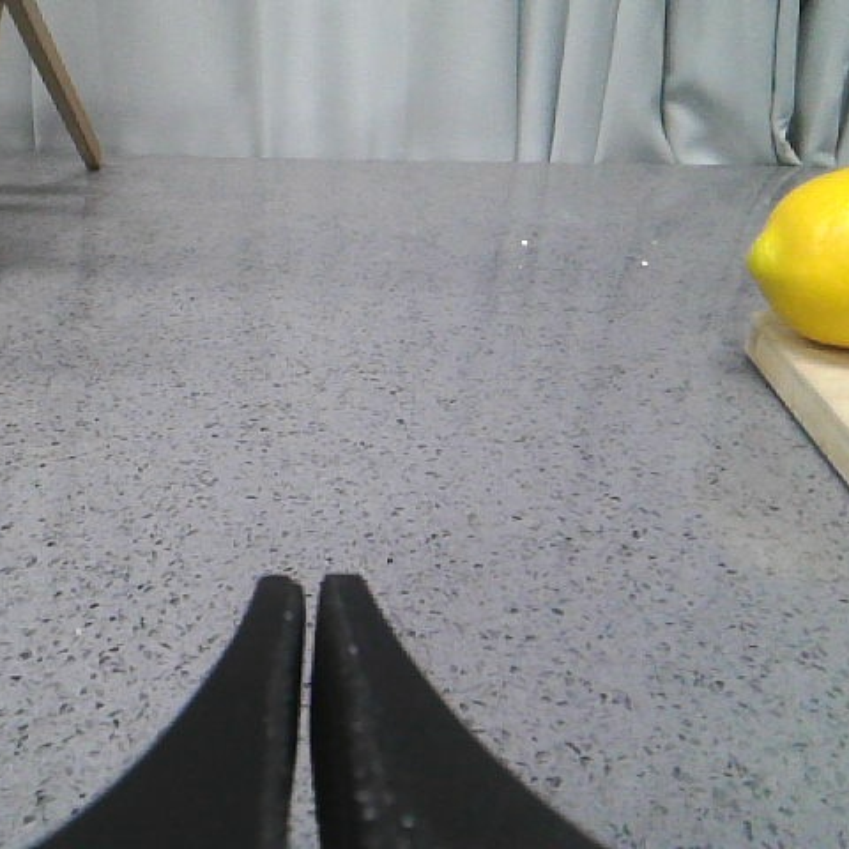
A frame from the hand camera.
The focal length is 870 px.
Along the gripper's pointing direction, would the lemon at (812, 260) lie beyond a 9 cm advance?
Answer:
yes
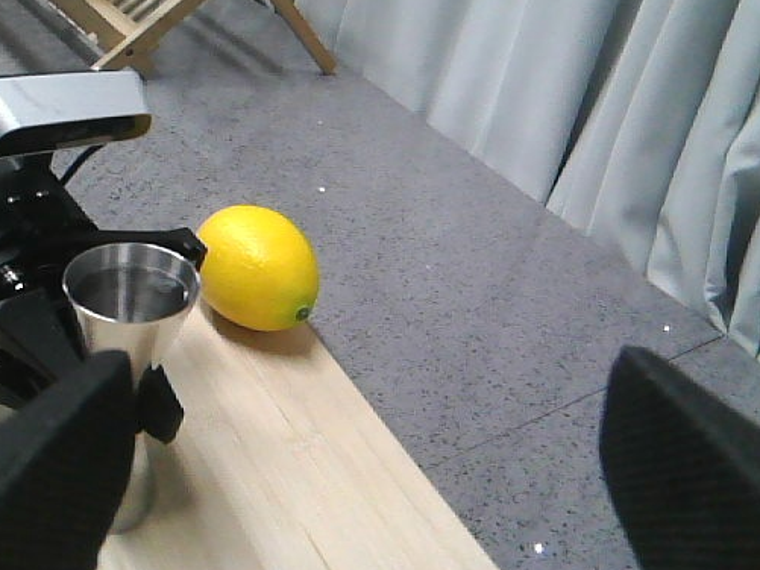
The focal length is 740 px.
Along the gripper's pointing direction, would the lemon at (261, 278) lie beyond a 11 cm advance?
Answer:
yes
